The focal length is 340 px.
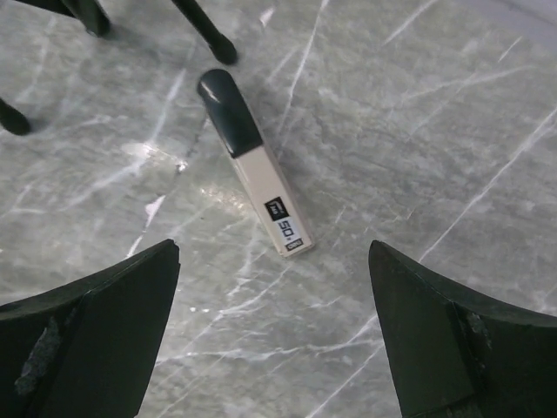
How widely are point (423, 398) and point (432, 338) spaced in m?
0.02

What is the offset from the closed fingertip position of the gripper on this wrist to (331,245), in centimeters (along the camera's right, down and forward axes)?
(4.4, 1.3, 13.5)

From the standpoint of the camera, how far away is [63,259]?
0.942 feet

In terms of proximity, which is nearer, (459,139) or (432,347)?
(432,347)

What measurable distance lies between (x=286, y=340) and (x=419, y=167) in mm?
181

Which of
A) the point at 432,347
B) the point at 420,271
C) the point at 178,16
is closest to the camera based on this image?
the point at 432,347

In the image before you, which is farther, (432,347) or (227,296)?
(227,296)

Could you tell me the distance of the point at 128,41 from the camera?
0.30 meters

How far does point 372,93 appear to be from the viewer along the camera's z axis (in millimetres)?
296

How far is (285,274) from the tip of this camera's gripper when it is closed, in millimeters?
138

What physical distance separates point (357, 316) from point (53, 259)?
25.9 cm

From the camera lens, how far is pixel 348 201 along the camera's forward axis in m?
0.29

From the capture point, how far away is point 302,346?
27.7cm

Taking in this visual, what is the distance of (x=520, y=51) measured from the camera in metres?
0.30

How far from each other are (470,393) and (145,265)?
98mm

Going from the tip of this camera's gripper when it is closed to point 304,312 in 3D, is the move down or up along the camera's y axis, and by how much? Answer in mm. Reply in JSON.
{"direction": "down", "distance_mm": 67}

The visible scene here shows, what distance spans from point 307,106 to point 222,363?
0.23 m

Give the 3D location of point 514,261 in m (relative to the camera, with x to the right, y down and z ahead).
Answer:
(0.190, 0.045, 0.280)

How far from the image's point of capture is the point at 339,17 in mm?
303

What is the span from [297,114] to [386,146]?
8.1 cm

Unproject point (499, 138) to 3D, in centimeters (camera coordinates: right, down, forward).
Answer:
(18.4, -5.9, 29.0)

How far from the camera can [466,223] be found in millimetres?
284

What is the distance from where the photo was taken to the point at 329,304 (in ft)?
0.92

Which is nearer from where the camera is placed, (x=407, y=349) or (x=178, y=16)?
(x=407, y=349)

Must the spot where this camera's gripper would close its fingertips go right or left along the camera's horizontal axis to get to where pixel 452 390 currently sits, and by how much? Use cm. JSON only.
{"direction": "right", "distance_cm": 4.2}

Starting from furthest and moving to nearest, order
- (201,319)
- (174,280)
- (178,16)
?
(178,16), (201,319), (174,280)

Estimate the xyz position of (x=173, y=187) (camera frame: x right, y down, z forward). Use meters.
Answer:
(-0.095, -0.016, 0.291)
